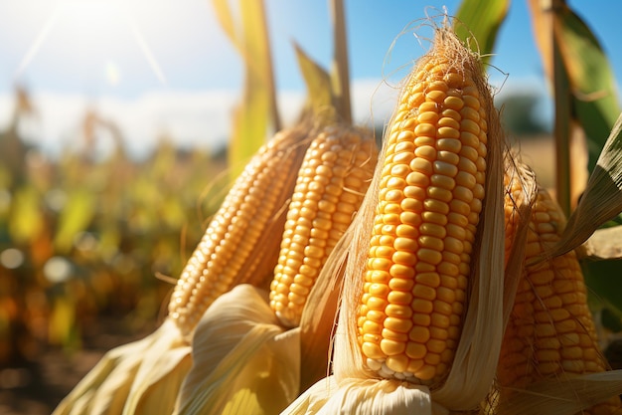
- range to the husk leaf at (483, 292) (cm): 41
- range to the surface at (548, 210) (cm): 47
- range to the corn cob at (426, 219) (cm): 41
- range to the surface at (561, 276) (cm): 46
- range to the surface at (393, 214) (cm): 42
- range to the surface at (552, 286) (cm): 46
